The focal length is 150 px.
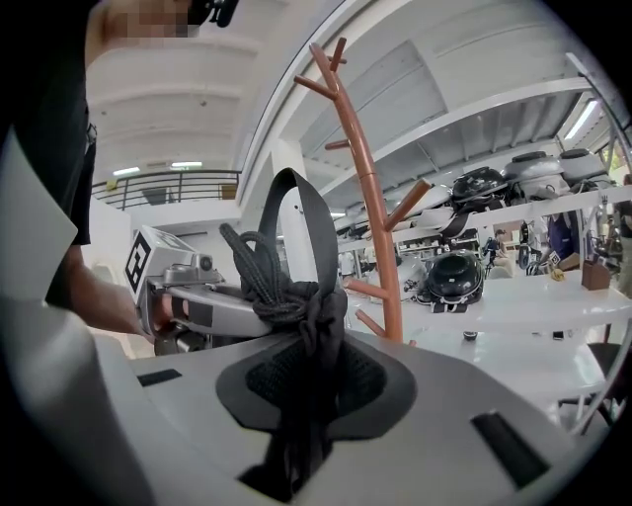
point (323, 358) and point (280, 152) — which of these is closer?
point (323, 358)

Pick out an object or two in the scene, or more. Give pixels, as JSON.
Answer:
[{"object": "knotted black strap", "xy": [311, 321]}]

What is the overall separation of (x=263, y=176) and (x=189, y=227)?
2824mm

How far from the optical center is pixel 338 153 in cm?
216.7

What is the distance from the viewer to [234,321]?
0.107 m

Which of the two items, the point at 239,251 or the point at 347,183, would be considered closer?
the point at 239,251

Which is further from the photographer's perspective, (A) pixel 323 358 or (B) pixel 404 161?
(B) pixel 404 161

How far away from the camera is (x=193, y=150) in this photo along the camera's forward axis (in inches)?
144.63

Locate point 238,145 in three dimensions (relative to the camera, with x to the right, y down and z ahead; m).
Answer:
(-2.430, -3.378, 3.748)

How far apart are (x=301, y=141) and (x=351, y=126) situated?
2.030 m

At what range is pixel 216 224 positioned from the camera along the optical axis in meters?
3.528

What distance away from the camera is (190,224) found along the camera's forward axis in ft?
9.775

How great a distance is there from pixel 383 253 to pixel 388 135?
2545 mm

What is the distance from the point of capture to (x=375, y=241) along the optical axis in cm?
24.4

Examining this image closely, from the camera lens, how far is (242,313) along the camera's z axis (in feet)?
0.353

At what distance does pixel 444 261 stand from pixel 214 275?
102.4cm

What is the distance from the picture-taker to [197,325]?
10.4 centimetres

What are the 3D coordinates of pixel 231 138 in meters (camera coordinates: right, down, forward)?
(-2.821, -3.832, 3.845)
